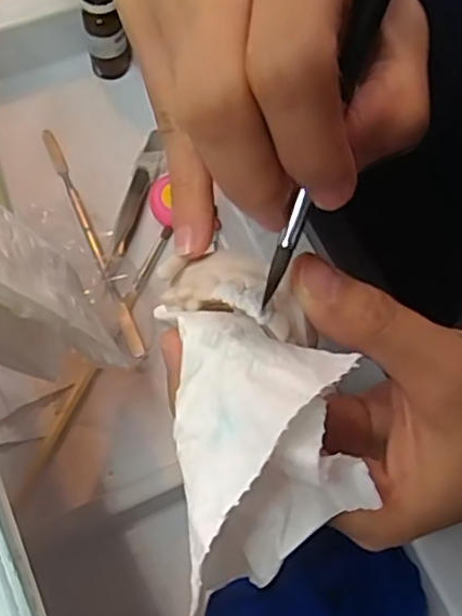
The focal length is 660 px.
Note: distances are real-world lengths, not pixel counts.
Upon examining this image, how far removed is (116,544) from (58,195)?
197mm

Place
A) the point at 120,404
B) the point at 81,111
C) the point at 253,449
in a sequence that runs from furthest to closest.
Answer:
the point at 81,111 → the point at 120,404 → the point at 253,449

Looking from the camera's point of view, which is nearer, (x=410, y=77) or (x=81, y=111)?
(x=410, y=77)

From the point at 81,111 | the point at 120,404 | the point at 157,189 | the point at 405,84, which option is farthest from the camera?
the point at 81,111

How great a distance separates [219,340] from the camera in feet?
0.557

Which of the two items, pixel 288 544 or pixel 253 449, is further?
pixel 288 544

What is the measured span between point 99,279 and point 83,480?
0.344 ft

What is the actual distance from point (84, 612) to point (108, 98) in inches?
11.84

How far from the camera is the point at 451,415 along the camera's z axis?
192mm

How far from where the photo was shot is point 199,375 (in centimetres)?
16.8

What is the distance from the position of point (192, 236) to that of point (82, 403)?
173 mm

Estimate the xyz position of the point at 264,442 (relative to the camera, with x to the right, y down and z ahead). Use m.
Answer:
(0.008, 0.030, 0.147)

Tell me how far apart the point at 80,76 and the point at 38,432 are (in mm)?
233

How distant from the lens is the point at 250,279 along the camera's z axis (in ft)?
0.610

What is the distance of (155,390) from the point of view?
34.0 cm

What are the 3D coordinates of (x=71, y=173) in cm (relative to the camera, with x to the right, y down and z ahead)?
(-9.4, -7.9, 39.3)

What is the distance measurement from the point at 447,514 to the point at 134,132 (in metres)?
0.301

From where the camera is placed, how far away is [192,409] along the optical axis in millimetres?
166

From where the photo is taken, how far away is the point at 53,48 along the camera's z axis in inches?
16.44

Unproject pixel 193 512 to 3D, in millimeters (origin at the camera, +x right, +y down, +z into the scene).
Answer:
(-9, 47, 148)

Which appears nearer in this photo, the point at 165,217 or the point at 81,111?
the point at 165,217

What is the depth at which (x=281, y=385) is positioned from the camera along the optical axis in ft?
0.510

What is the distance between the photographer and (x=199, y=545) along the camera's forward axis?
14.3 centimetres
